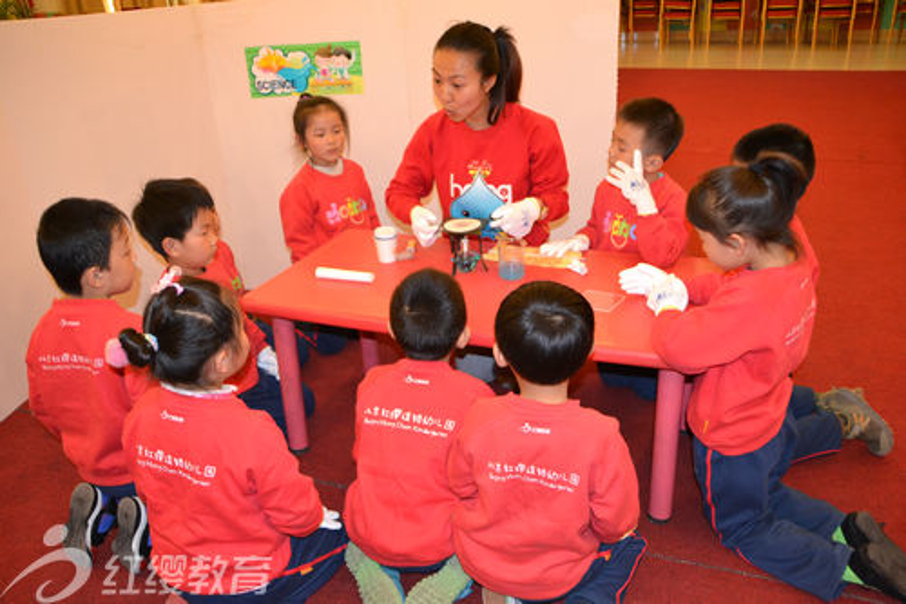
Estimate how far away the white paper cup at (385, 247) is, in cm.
237.3
